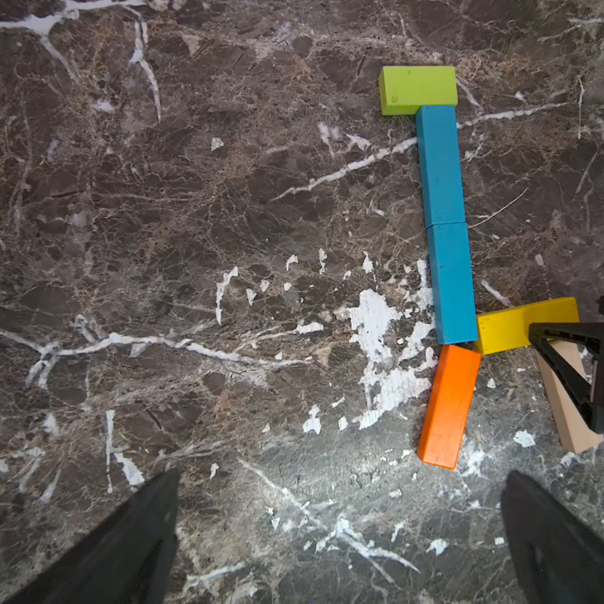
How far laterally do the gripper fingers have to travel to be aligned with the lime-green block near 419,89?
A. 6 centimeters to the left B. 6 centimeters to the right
B
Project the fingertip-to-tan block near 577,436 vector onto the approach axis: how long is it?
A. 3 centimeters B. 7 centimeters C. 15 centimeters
C
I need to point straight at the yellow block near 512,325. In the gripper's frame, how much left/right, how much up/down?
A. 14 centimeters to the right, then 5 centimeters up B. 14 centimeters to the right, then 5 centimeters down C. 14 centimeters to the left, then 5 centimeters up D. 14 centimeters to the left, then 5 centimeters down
B
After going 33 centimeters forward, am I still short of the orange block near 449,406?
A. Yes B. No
B
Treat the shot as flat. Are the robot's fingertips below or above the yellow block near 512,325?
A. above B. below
B
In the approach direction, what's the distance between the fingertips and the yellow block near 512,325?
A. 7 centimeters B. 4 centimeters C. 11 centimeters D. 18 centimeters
D
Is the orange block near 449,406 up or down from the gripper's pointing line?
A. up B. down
B
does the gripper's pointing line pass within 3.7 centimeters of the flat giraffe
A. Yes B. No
B
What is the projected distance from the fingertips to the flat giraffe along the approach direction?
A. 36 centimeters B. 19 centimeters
B
